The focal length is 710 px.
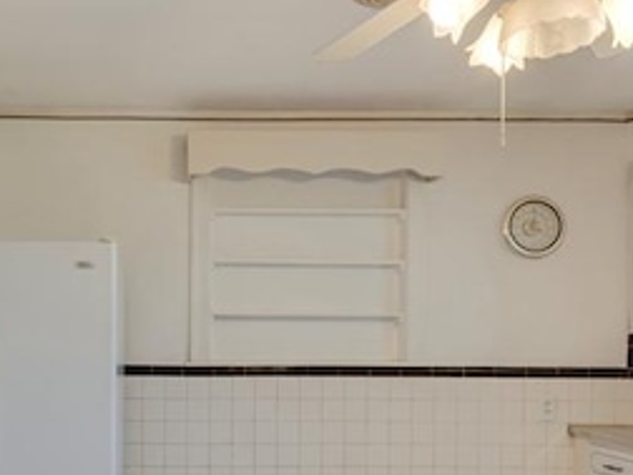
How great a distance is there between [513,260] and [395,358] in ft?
2.50

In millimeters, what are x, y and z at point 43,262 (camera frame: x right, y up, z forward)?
(-1027, -91, 2533)

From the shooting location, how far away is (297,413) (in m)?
3.45

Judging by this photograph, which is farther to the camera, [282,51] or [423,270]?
[423,270]

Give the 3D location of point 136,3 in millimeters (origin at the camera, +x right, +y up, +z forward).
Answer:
(-603, 758, 2374)

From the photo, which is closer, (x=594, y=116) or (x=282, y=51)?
(x=282, y=51)

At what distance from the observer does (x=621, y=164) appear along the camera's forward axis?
3.95 m

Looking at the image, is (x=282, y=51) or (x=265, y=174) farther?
(x=265, y=174)

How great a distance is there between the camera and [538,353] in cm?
374

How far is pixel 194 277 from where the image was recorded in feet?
11.2

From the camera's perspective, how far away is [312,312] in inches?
139

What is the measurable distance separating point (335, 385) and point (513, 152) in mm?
1453

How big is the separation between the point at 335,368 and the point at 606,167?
167cm

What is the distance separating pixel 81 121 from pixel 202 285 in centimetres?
100

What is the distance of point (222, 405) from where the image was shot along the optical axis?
11.1 ft

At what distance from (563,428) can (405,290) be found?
103 centimetres

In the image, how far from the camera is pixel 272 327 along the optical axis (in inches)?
138

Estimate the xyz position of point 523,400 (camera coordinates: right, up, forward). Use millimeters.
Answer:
(987, -826, 3681)

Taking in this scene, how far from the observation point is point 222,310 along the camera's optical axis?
11.4ft

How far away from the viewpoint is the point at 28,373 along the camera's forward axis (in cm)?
247

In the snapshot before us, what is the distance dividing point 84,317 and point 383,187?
5.73 feet
